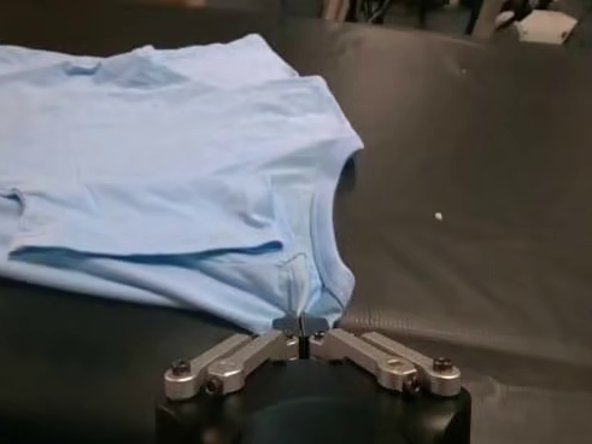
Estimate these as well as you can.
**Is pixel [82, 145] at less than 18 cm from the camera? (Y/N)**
N

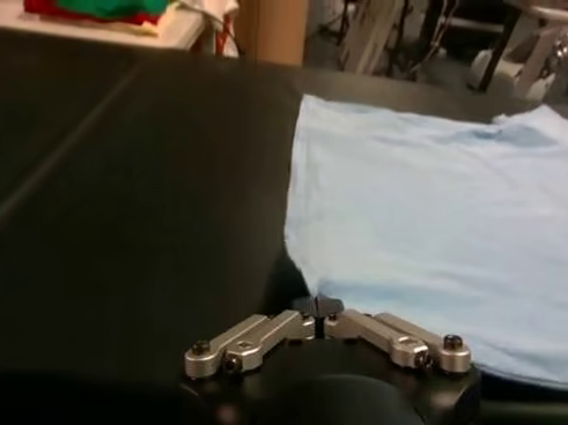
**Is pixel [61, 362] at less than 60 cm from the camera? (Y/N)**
Y

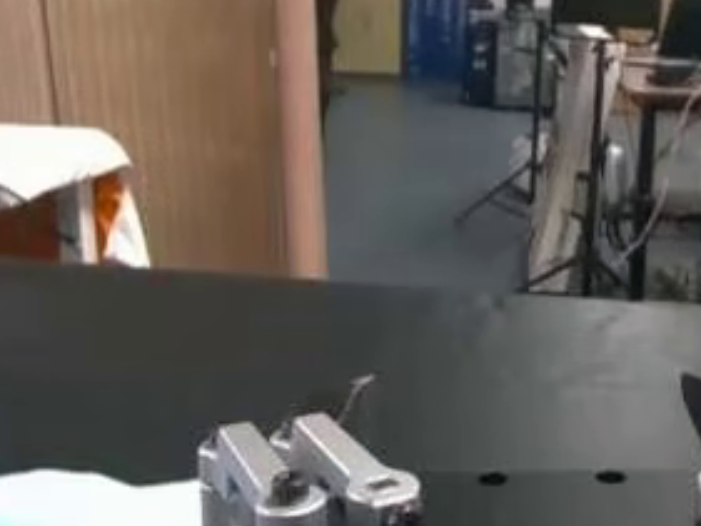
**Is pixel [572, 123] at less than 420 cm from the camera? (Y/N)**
Y

